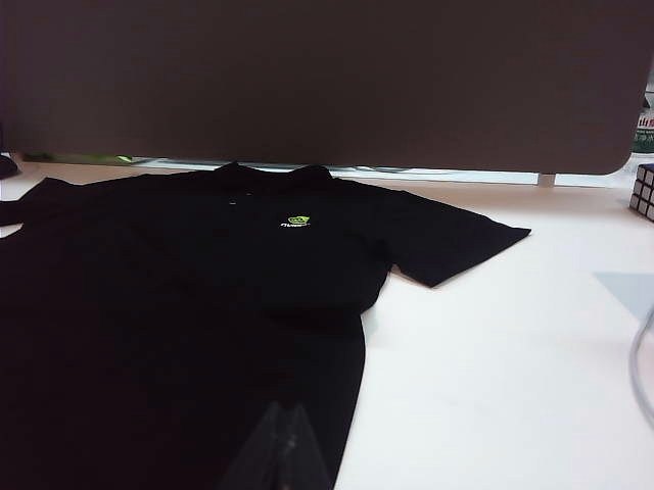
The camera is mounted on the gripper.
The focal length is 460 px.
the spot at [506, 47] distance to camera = 61.2 centimetres
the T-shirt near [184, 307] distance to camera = 41.9 centimetres
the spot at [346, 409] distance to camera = 31.0 centimetres
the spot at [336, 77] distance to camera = 68.3 centimetres
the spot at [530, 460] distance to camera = 27.8 centimetres
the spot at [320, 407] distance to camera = 30.9 centimetres
